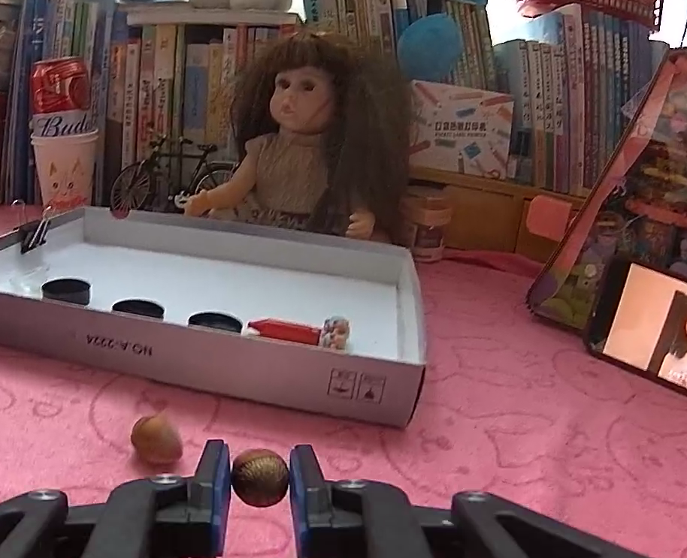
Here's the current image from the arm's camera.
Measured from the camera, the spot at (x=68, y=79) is 52.5 cm away.
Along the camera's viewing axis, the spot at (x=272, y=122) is 55.3 cm out.
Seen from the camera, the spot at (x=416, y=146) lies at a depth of 61.3 cm.
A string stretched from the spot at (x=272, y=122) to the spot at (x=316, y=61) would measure 8.8 cm.
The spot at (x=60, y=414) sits 23.0 cm from the camera.
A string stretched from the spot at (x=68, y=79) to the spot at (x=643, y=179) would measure 56.3 cm.
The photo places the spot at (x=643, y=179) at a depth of 40.1 cm.
